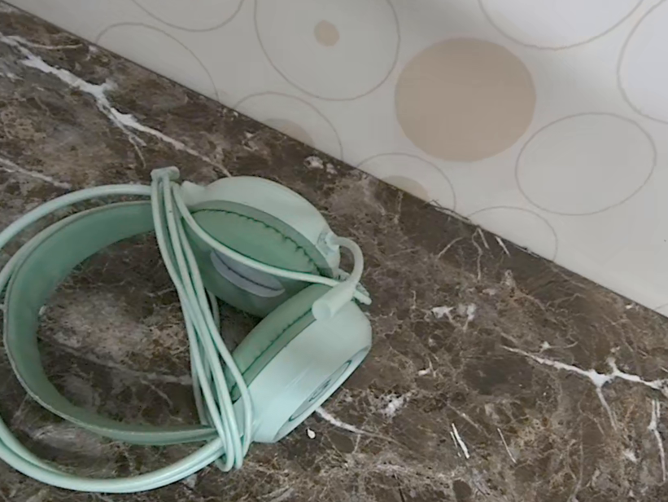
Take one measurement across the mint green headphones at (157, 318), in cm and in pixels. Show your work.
True size ≈ 17.2 cm
Endpoints: (124, 184), (195, 472)
Apparent size = √((195 - 124)² + (472 - 184)²) = 297 px
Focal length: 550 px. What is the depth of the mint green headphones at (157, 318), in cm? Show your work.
Depth = focal length · true size / apparent size = 550 · 17.2 / 297 = 31.9 cm
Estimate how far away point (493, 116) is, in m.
0.417
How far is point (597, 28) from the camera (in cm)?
34.5
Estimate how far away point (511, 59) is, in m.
0.375
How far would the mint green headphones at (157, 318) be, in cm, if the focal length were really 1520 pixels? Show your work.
Depth = focal length · true size / apparent size = 1520 · 17.2 / 297 = 88.0 cm
